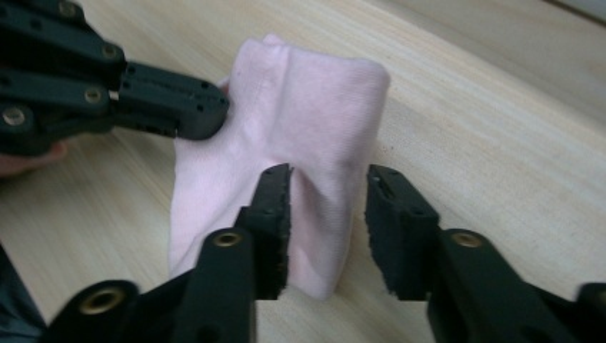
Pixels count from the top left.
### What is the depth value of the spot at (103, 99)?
0.109 meters

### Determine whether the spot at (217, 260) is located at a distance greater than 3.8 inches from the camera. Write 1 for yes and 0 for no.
0

